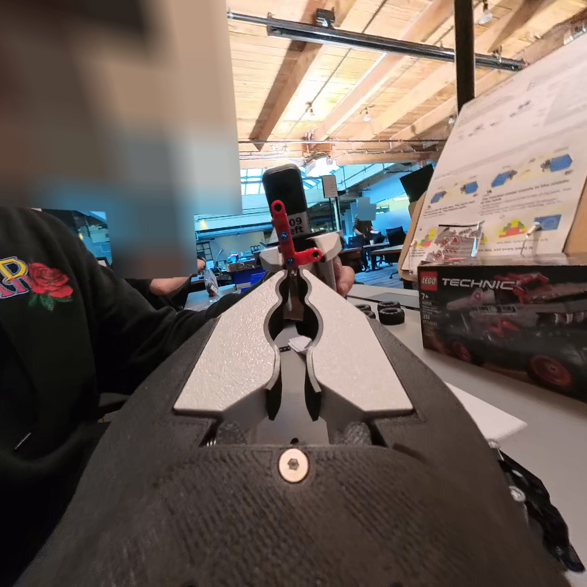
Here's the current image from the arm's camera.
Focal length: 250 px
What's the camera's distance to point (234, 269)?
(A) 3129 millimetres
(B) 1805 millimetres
B
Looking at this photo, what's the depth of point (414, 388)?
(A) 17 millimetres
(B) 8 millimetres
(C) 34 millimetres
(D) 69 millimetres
D
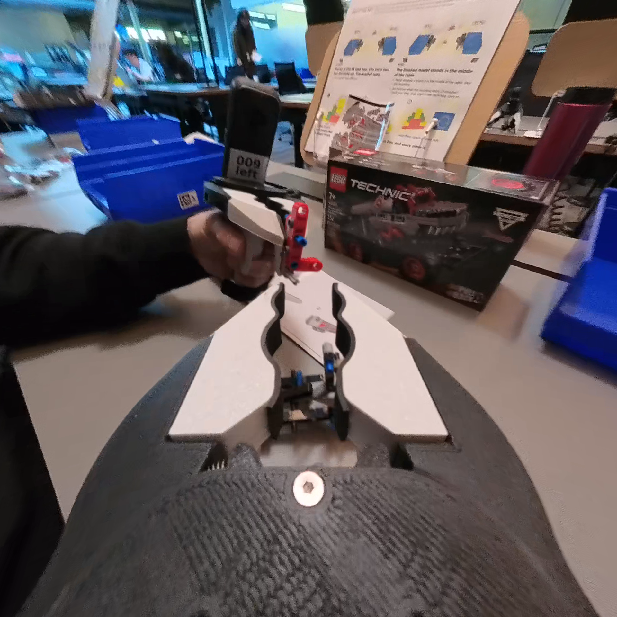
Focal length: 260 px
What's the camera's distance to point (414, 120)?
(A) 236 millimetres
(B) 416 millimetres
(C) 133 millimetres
B
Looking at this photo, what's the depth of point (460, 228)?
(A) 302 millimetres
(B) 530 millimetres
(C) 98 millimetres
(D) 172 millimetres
A
